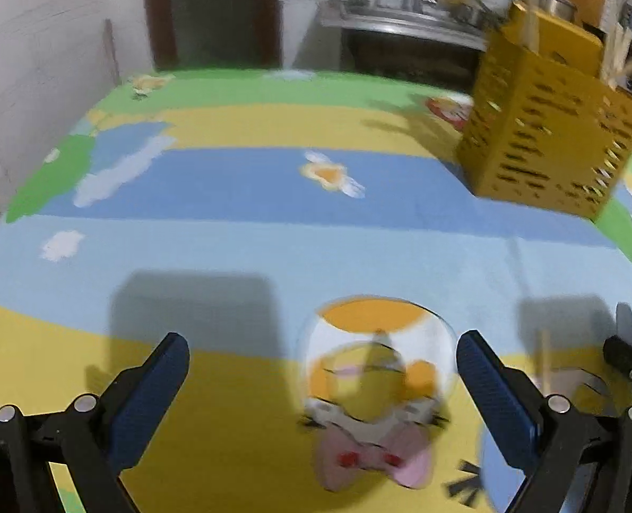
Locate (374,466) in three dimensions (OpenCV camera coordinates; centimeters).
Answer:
(2.6, 9.5, 12.4)

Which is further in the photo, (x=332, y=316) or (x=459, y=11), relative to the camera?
(x=459, y=11)

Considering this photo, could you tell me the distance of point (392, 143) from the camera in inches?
11.37

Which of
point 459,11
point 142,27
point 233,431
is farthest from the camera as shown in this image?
point 142,27

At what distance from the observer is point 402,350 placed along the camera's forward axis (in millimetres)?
162

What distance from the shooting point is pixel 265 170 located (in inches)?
10.06

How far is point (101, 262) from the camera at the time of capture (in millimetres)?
191

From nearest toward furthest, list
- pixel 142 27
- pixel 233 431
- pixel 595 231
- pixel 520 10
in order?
pixel 233 431 → pixel 520 10 → pixel 595 231 → pixel 142 27

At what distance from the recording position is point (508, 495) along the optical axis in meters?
0.107

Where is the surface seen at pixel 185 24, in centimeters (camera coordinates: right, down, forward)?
(-61.4, -107.5, 115.7)

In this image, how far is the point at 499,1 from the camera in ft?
3.125

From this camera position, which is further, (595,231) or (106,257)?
(595,231)

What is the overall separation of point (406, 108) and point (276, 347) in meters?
0.308

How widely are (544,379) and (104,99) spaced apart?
56.3 cm

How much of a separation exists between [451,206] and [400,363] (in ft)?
0.445

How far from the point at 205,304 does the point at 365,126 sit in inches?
9.17

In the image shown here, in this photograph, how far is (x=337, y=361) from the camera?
159 mm

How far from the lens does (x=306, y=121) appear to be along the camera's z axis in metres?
0.310

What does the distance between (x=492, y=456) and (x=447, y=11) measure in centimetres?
152.2

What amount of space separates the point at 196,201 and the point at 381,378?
176 millimetres

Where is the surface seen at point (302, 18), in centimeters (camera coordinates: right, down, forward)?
(-6.4, -102.5, 114.3)

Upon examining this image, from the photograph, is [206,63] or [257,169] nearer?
[257,169]

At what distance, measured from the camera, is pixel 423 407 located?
14.2cm
